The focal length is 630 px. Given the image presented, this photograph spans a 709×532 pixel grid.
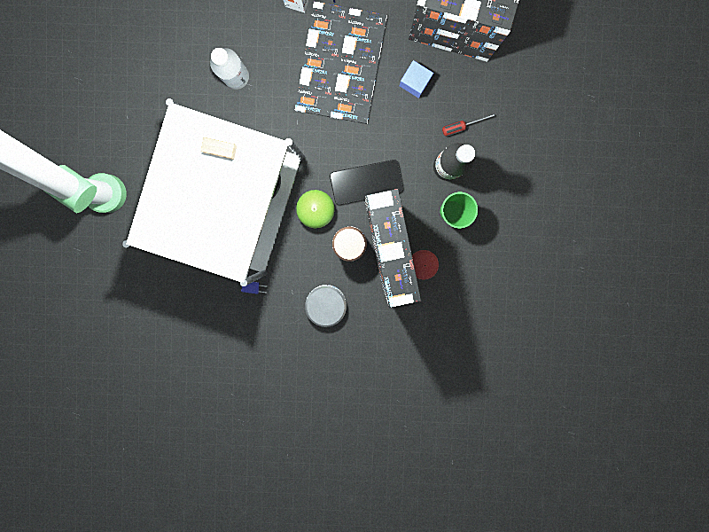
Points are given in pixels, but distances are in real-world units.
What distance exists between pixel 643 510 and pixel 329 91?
1109 millimetres

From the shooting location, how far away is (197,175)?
1068 millimetres

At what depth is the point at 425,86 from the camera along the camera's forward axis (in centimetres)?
127.1

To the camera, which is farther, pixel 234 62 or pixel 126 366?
pixel 126 366

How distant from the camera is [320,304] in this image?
1.28m

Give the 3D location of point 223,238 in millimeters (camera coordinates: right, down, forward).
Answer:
(-225, -46, 1074)

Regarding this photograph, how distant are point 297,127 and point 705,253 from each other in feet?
2.92

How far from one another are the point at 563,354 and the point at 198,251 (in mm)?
779

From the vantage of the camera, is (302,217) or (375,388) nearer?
(302,217)

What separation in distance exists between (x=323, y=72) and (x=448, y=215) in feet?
1.28

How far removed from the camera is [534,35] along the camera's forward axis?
127.8 centimetres

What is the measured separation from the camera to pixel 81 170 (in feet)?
4.29

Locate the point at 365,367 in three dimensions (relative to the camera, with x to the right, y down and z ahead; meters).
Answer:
(0.024, 0.215, 1.327)

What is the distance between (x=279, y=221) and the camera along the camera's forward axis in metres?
1.29

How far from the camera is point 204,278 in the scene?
1.32m

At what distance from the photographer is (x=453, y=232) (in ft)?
4.29

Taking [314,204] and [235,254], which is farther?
[314,204]
